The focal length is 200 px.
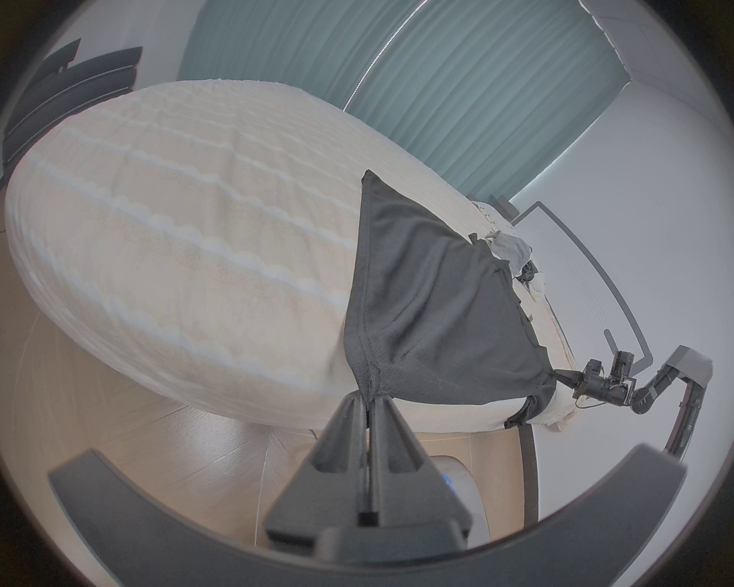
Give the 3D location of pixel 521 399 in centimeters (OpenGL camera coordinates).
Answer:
(28.7, -19.6, -28.0)

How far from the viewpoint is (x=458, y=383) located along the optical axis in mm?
199

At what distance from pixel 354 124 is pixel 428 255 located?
2.987ft

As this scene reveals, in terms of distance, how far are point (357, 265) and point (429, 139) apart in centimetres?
174.3

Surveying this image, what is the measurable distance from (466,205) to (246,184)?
1.263 m

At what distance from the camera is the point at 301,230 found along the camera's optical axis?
0.641ft

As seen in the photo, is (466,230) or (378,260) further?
(466,230)

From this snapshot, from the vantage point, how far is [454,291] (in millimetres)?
301

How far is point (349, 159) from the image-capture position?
0.397 metres

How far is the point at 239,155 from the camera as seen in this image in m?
0.202

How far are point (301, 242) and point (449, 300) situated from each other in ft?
0.693

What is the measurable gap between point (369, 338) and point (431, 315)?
103mm

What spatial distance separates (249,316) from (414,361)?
143 mm

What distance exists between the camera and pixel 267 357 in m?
0.125

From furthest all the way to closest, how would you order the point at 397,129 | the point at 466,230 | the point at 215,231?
1. the point at 397,129
2. the point at 466,230
3. the point at 215,231

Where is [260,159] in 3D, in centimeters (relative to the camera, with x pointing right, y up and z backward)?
(-14.7, 18.5, -22.2)

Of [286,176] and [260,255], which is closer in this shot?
[260,255]

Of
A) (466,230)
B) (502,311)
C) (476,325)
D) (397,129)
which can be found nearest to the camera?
(476,325)

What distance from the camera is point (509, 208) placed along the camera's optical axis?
1.546 meters

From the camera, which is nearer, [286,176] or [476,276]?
[286,176]

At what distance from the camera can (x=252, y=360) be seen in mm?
121

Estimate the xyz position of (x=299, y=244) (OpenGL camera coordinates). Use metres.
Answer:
(-0.065, 0.048, -0.184)

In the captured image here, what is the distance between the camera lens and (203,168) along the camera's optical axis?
0.157m
